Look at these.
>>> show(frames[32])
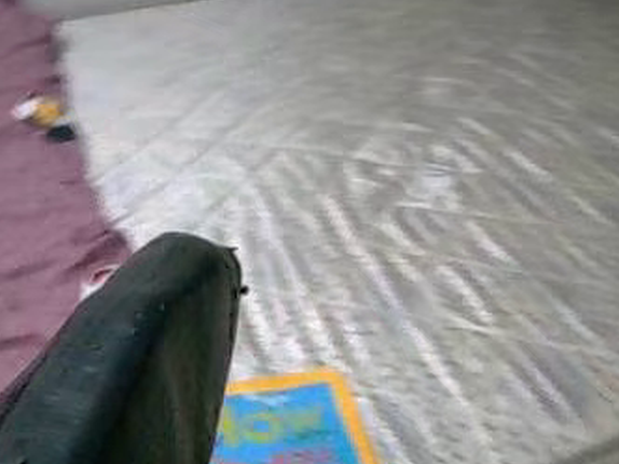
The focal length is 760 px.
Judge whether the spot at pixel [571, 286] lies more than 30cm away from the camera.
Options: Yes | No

Yes

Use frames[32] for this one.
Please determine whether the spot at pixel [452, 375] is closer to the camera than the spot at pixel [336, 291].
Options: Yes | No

Yes

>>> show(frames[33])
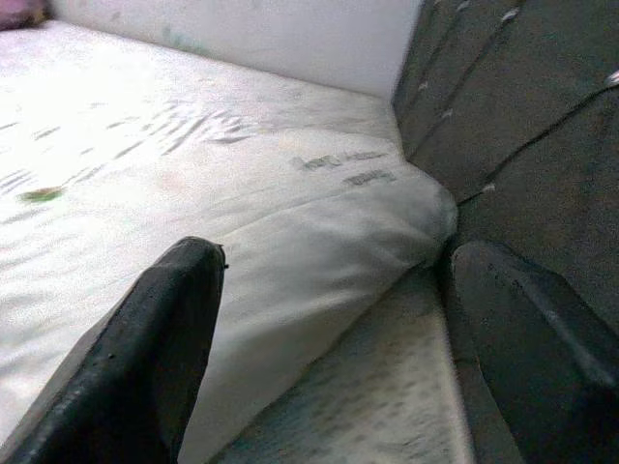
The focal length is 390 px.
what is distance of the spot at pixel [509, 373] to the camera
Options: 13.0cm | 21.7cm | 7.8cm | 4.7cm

7.8cm

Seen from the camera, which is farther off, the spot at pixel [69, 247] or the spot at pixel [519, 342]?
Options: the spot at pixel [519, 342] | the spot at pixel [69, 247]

the spot at pixel [69, 247]

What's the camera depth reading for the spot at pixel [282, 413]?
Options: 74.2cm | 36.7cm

36.7cm

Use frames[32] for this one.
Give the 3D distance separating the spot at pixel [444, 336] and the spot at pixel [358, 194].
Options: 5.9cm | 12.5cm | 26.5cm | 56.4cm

26.5cm

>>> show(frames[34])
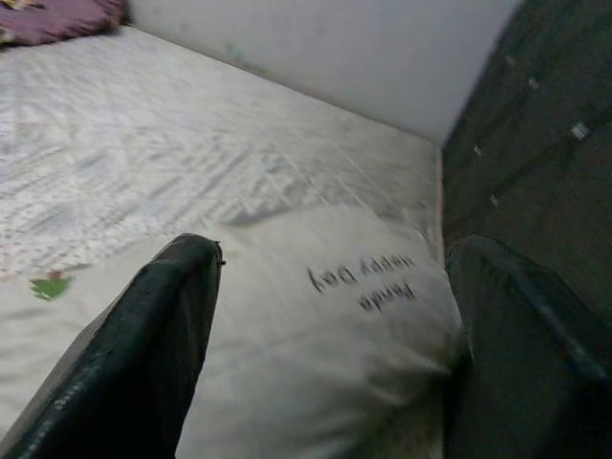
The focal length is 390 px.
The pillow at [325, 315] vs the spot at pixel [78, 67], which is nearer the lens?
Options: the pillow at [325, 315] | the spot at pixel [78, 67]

the pillow at [325, 315]

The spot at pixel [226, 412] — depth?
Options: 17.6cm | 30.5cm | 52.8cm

30.5cm

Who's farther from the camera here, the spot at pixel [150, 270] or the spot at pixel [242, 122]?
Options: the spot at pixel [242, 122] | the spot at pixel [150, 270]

the spot at pixel [242, 122]

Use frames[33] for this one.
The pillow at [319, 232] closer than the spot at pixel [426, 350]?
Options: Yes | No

Yes

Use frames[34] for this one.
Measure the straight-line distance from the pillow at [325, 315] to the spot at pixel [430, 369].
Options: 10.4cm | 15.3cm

15.3cm

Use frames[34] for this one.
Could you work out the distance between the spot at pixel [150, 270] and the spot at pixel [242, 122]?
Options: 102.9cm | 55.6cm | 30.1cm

102.9cm

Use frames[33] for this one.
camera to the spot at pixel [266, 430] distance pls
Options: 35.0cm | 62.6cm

35.0cm

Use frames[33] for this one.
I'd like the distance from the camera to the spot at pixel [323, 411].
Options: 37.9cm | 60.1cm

37.9cm

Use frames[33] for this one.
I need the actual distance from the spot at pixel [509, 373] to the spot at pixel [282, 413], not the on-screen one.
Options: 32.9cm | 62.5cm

32.9cm

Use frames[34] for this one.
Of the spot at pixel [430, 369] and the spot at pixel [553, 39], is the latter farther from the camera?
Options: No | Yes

Yes

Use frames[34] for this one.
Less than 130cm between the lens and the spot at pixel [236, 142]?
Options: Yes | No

Yes

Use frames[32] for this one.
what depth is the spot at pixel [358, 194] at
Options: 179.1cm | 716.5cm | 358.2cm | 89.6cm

89.6cm

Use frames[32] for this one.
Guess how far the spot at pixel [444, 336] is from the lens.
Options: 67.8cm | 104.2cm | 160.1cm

67.8cm

